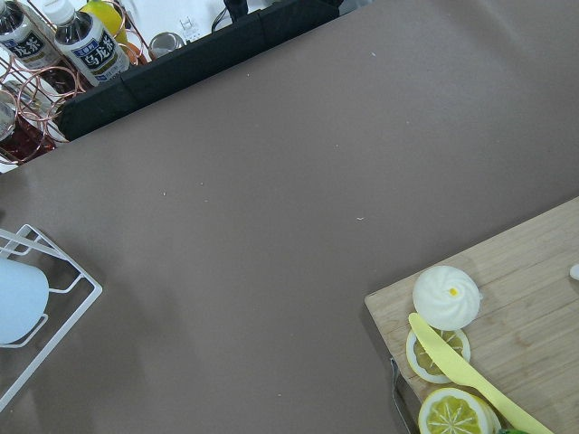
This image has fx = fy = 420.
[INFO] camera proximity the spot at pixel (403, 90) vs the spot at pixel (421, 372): the spot at pixel (421, 372)
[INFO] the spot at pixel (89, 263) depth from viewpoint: 48.6 centimetres
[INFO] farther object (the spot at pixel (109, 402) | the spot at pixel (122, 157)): the spot at pixel (122, 157)
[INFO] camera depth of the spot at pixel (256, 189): 49.0 centimetres
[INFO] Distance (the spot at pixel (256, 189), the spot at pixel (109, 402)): 27.4 centimetres
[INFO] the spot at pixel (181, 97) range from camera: 54.6 centimetres
